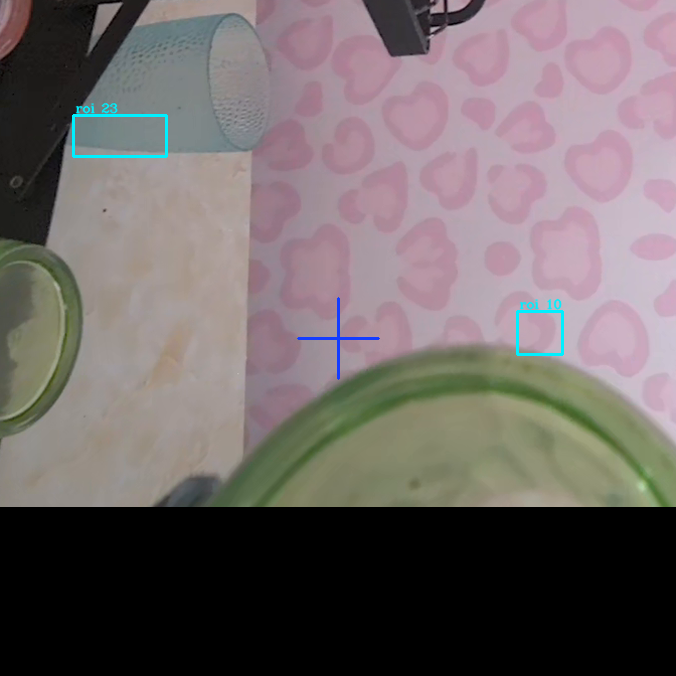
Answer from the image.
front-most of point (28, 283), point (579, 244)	point (28, 283)
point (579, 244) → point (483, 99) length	7.1 inches
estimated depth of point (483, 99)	28.0 inches
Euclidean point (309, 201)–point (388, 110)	4.9 inches
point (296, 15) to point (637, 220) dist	17.1 inches
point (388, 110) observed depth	29.3 inches
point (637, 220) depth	25.9 inches
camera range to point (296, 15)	30.7 inches
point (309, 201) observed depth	30.3 inches
